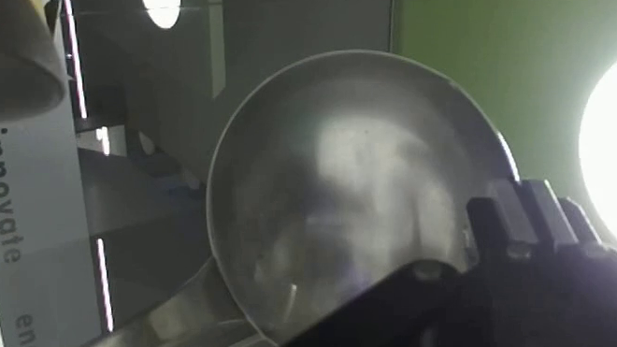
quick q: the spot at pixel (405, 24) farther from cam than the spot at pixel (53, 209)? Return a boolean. True
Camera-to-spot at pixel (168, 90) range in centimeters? ~382 cm
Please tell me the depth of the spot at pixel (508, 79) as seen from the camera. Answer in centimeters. ~224 cm
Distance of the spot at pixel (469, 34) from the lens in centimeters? ~237 cm
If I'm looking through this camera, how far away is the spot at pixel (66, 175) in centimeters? ~223 cm
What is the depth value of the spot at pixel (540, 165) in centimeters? ~217 cm
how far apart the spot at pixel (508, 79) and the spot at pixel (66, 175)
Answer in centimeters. ~154 cm
